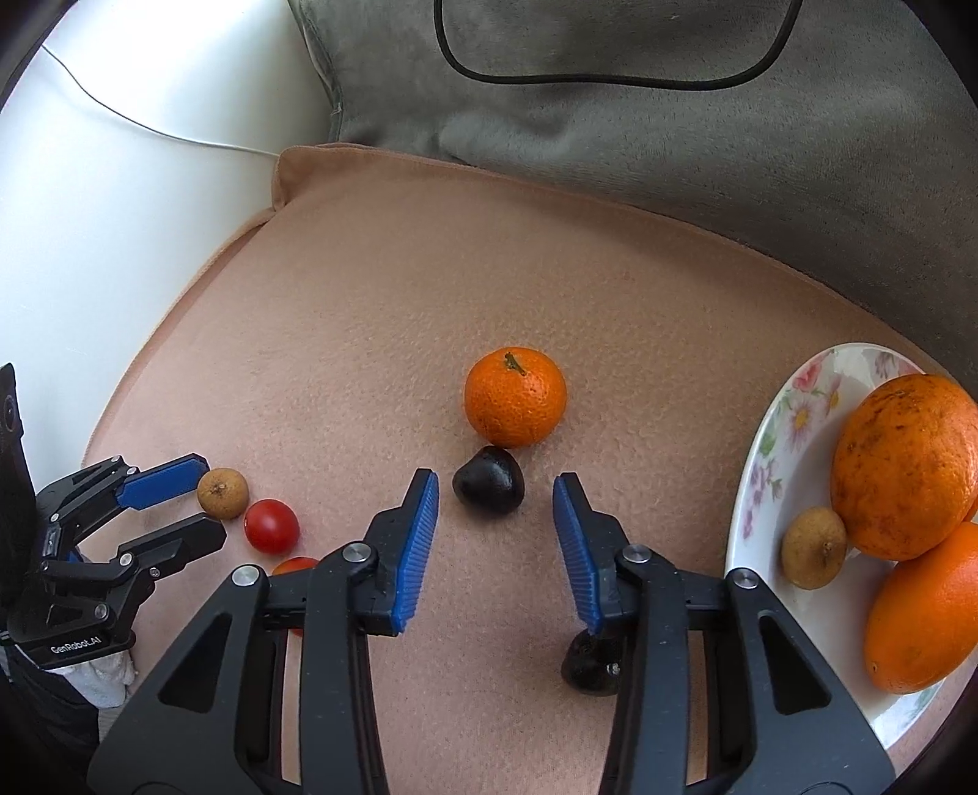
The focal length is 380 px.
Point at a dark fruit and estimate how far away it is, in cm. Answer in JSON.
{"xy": [490, 484], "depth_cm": 12.3}
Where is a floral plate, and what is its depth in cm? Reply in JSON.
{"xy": [789, 459], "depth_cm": 9.8}
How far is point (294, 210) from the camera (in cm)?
26.8
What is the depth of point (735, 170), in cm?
11.3
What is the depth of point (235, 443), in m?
0.165
